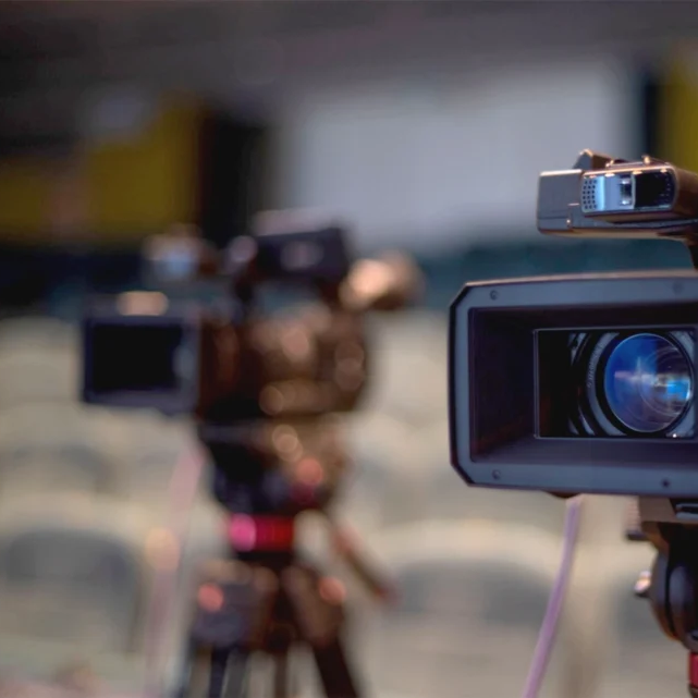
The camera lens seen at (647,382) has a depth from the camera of 0.758 metres.
